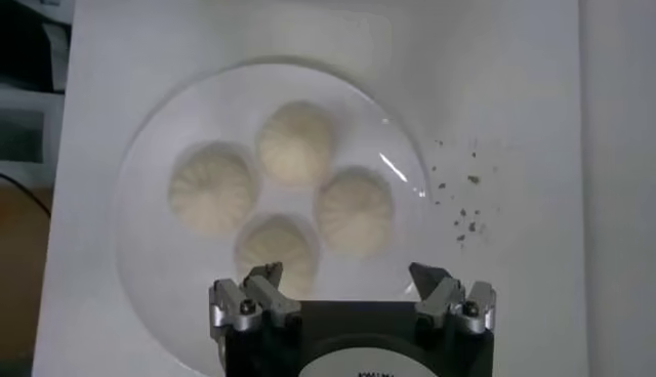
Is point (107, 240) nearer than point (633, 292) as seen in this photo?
Yes

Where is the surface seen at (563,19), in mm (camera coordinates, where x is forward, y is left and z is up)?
(428, -298, 219)

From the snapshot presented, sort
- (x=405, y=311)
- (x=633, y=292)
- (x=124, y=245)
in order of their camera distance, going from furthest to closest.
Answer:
(x=633, y=292)
(x=124, y=245)
(x=405, y=311)

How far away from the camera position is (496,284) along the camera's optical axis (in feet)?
1.280

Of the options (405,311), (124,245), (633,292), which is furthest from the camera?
(633,292)

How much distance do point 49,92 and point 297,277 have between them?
2.767ft

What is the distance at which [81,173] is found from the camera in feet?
1.090

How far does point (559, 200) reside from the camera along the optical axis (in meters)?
0.409

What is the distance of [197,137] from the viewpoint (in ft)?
1.106

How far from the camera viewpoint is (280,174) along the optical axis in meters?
0.356

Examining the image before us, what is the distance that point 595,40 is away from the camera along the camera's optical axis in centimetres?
42.5

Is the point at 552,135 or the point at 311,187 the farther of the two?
the point at 552,135

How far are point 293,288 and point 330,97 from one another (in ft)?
0.647

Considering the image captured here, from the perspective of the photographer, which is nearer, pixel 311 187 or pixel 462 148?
pixel 311 187

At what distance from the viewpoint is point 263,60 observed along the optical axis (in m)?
0.369

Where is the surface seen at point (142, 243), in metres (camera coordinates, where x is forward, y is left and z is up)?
(0.318, 0.180, -0.051)

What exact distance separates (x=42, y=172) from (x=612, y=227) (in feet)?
3.668

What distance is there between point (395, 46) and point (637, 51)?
0.946ft

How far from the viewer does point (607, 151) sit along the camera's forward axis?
400 millimetres

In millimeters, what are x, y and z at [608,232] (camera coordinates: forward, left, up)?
(394, -328, -50)

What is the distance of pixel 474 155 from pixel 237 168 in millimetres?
272

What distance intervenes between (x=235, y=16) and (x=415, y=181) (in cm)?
26.9

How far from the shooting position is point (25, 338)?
0.981 metres
